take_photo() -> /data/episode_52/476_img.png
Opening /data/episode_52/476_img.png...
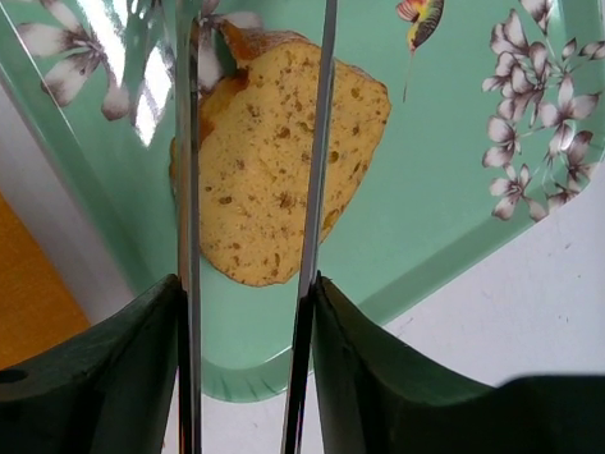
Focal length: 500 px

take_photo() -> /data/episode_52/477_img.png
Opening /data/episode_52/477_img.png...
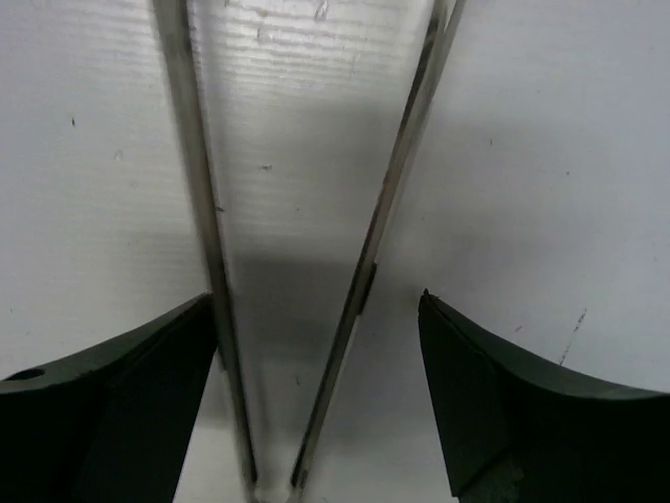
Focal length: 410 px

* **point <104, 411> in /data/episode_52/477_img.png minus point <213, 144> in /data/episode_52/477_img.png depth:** -5.3 centimetres.
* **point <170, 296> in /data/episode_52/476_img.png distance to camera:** 12.5 centimetres.
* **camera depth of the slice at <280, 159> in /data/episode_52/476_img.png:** 22.5 centimetres.
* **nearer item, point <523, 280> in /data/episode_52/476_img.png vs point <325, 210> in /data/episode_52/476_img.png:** Point <325, 210> in /data/episode_52/476_img.png.
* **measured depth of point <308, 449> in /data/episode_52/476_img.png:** 31.4 centimetres.
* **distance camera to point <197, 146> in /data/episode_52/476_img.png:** 20.6 centimetres.
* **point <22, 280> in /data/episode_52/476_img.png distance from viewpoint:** 20.7 centimetres.
